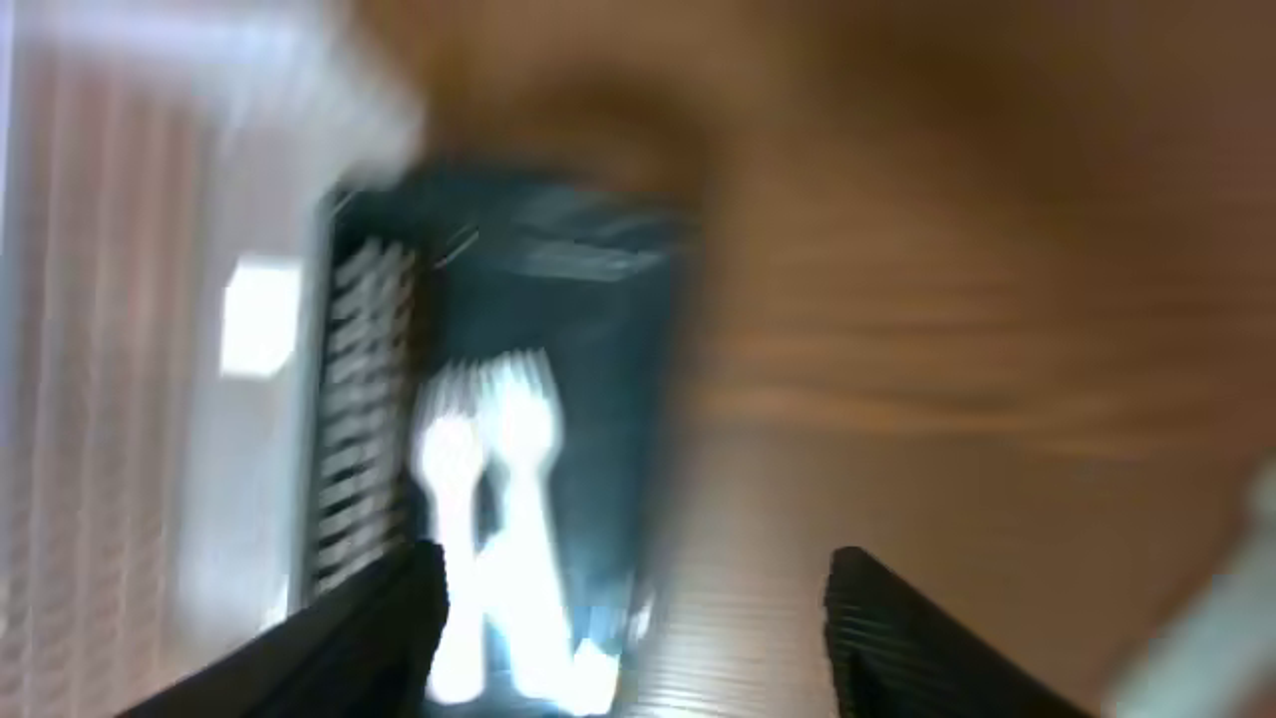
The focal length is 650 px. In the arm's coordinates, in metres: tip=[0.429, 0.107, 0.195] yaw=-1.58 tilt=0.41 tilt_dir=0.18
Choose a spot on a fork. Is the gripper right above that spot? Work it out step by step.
Fork: pixel (449, 455)
Spot straight below the gripper: (669, 420)
Offset right in the image ≈ -0.097 m
Offset up in the image ≈ -0.015 m
Image right, in the arm's axes = (cos(yaw), sin(yaw)) = (cos(-1.58), sin(-1.58)) = (-0.009, -1.000)
Image up, in the arm's axes = (-sin(yaw), cos(yaw)) = (1.000, -0.009)
Move = offset right × image right + offset up × image up = -0.097 × (-0.009, -1.000) + (-0.015) × (1.000, -0.009) = (-0.014, 0.097) m
Goal = tip + move = (0.429, 0.107) + (-0.014, 0.097) = (0.415, 0.204) m
Length of the move = √((-0.014)² + 0.097²) = 0.098 m
Lined up (within 0.02 m)? 0.098 ≥ 0.02, so no
